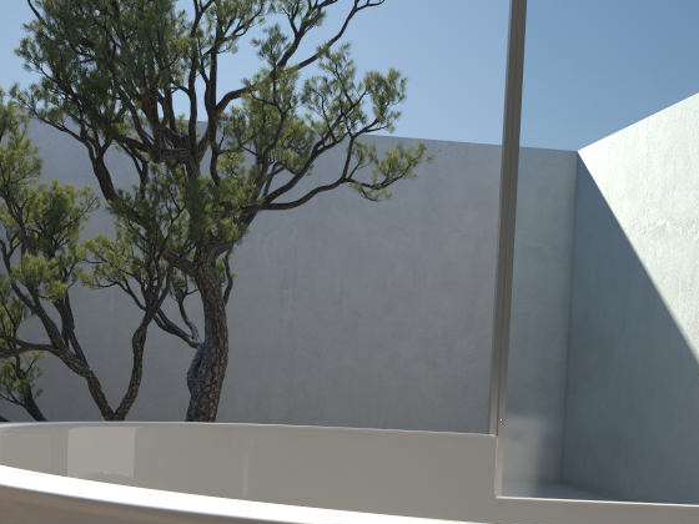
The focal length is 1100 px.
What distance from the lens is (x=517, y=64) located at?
3.12 metres

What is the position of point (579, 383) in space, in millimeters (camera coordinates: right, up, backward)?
(632, -338, -3086)

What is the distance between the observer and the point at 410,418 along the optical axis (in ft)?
29.4

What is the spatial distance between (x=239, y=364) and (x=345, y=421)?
0.97m

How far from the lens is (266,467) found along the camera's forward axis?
121 cm

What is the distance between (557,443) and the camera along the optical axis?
306cm

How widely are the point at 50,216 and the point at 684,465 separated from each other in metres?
4.11

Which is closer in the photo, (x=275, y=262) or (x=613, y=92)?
(x=613, y=92)

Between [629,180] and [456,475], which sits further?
[629,180]

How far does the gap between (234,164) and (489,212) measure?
3.44 m

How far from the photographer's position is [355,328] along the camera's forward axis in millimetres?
8952

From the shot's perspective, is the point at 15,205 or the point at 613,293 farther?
the point at 15,205

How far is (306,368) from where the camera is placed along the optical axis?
8.85m

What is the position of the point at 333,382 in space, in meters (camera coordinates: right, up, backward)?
(-0.13, -0.97, -8.88)

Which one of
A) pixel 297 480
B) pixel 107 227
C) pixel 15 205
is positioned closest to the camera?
pixel 297 480

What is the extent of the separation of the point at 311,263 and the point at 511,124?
19.3ft

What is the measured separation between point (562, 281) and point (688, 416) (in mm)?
521

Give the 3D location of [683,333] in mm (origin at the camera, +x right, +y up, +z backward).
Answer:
(927, -204, -3158)

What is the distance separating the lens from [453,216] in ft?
30.2

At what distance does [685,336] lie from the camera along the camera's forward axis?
10.4 feet

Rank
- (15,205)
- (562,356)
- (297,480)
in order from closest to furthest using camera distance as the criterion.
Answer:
(297,480) → (562,356) → (15,205)

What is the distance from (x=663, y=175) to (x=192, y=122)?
2716mm

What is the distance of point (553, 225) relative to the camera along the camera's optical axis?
10.2ft
